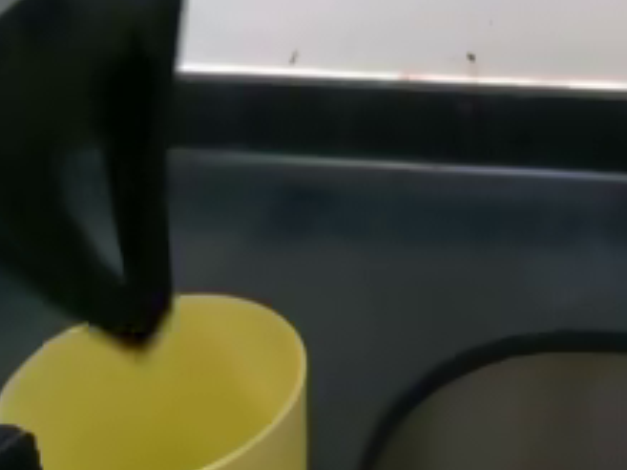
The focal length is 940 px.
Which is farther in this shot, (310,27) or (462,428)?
(310,27)

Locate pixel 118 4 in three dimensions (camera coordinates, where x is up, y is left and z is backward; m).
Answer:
(0.045, 0.036, -0.188)

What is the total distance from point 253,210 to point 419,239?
93 mm

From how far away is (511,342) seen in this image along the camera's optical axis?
379mm

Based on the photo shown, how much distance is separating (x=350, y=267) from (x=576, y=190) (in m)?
0.128

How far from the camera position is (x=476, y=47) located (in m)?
0.487

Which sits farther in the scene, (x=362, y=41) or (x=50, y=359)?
(x=362, y=41)

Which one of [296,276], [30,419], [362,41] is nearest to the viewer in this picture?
[30,419]

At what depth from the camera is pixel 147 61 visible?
20.0 cm

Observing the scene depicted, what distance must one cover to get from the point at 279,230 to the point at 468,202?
3.79 inches

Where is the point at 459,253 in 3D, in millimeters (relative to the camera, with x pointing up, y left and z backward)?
(-9, -69, -439)

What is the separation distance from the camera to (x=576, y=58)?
18.57 inches

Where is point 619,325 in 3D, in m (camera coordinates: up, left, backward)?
(-0.038, -0.127, -0.378)

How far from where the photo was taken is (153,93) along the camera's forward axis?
20.3 centimetres

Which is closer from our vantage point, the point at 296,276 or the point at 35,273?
the point at 35,273

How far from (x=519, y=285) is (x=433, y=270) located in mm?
41

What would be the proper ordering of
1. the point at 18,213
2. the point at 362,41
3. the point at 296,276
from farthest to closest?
the point at 362,41 → the point at 296,276 → the point at 18,213

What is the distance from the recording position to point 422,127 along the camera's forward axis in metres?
0.504

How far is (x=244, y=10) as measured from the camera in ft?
1.703

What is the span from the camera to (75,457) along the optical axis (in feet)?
0.883

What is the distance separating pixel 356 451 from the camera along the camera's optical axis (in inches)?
13.36

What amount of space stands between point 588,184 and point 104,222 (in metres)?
0.334

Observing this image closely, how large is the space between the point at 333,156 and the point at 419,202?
2.65 inches
